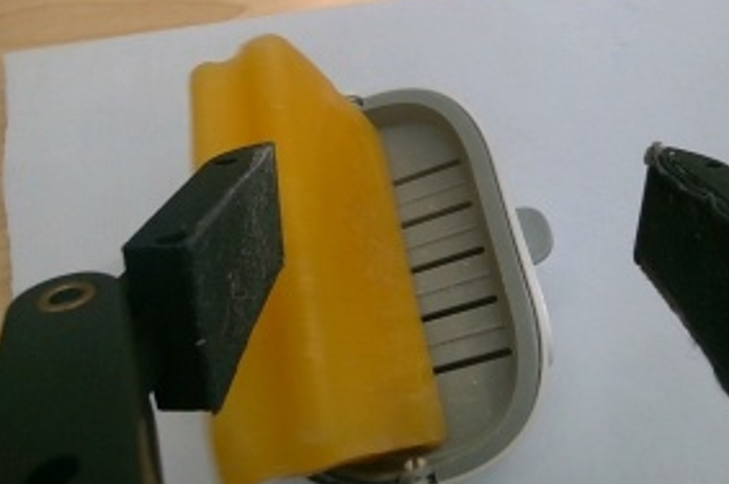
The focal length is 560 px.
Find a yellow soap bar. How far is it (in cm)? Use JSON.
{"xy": [331, 405], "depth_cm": 12.2}
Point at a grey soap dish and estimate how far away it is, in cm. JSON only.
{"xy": [475, 240], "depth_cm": 19.1}
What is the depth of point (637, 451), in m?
0.206
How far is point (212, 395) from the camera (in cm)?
7.7
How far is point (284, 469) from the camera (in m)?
0.116
